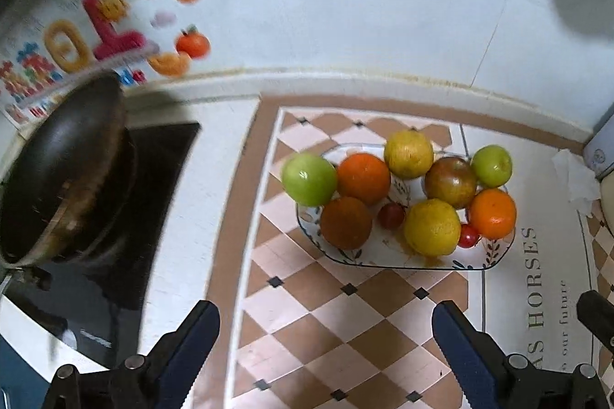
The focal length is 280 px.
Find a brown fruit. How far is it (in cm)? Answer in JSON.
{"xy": [346, 222], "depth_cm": 27.2}
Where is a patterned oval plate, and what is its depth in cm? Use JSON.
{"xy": [497, 258], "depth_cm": 27.8}
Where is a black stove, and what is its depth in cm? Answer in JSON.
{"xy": [94, 278], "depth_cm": 30.2}
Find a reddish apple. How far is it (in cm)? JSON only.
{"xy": [451, 182], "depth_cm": 28.2}
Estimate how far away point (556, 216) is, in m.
0.324
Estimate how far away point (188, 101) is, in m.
0.432
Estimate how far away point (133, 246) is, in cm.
32.1
